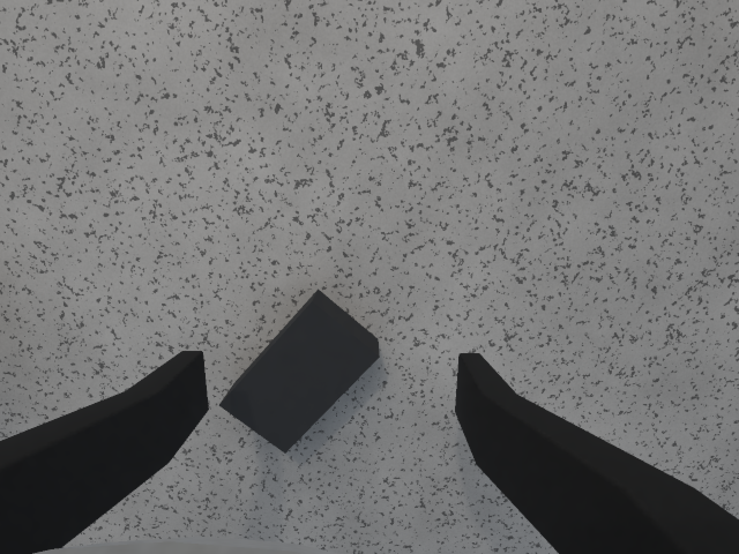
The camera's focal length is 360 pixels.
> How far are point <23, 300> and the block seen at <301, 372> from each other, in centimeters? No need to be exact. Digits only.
11
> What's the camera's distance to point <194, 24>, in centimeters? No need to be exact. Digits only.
12
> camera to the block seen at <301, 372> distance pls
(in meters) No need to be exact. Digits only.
0.13
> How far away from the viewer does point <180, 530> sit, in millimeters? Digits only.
162
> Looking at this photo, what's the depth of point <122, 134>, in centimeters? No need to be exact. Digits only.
12
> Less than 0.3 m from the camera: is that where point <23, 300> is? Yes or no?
Yes
